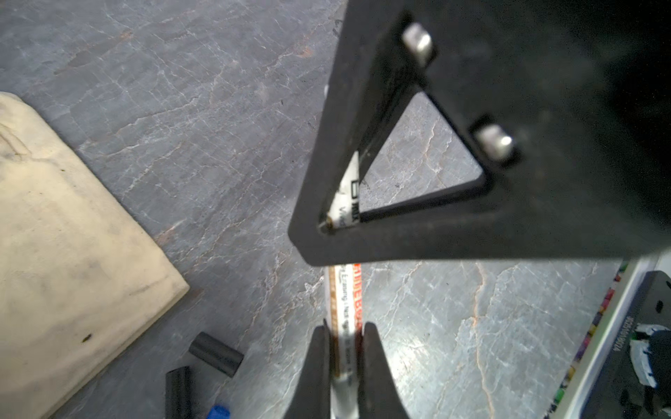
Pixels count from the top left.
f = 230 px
What's the range from the camera to point x=104, y=156? Tell me briefly.

It's about 7.7 inches away.

depth from camera for point x=403, y=151
Tell me briefly.

Estimated at 10.1 inches.

Verify: point x=178, y=252 has smaller depth from the camera than point x=543, y=283.

yes

What's the z-distance of point x=422, y=375 from the camera? Tell me briefly.

About 7.3 inches from the camera.

What's the straight distance from point x=422, y=375 over to point x=403, y=151? Tell me briefly.

I get 7.6 inches.

Let me know the depth of point x=69, y=360. Tell me briefly.

Estimated at 5.7 inches.

